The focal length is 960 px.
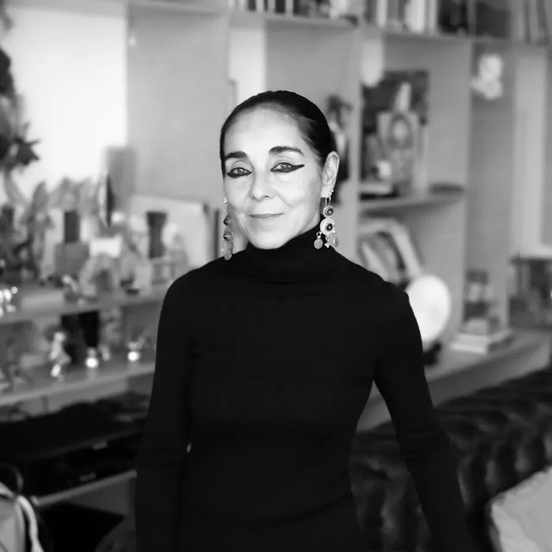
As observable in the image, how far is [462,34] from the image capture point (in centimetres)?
368

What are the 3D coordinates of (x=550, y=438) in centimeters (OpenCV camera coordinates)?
(73, 44, 257)

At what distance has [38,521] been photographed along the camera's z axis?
6.90 ft

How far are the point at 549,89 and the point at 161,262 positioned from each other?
267 cm

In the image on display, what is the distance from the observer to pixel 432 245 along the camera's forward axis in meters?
3.79

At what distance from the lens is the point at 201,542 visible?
130 centimetres

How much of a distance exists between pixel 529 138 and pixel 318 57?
6.03ft

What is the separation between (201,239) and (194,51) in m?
0.53

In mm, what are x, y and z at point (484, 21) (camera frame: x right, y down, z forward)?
(844, -1031, 3883)

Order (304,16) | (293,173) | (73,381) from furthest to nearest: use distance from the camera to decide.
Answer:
(304,16) > (73,381) > (293,173)

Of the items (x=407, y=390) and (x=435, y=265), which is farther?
(x=435, y=265)

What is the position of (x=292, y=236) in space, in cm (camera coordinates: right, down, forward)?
(2, -5, 131)

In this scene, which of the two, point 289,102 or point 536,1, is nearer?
point 289,102

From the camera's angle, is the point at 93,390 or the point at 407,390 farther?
the point at 93,390

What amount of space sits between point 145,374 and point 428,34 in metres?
1.60

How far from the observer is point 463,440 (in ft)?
7.82

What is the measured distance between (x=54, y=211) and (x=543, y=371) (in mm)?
1636

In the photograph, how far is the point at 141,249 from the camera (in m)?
2.70

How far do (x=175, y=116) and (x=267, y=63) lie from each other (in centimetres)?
55

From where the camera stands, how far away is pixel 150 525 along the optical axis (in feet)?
4.24

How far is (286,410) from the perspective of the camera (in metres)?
1.29

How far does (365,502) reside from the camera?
6.89 feet

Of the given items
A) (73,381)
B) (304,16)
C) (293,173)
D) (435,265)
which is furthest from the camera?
(435,265)
